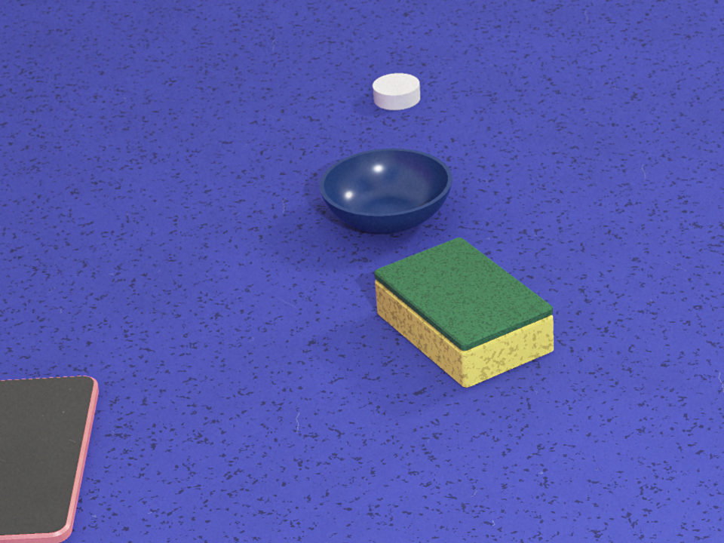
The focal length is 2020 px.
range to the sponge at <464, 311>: 1.2 m
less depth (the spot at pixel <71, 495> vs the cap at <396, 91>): the spot at pixel <71, 495>
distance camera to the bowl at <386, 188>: 1.4 m
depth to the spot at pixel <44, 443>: 1.2 m
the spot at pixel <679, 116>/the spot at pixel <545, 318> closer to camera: the spot at pixel <545, 318>
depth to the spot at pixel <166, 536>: 1.1 m
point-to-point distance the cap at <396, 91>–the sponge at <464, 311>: 0.3 m
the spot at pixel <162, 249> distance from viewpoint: 1.4 m
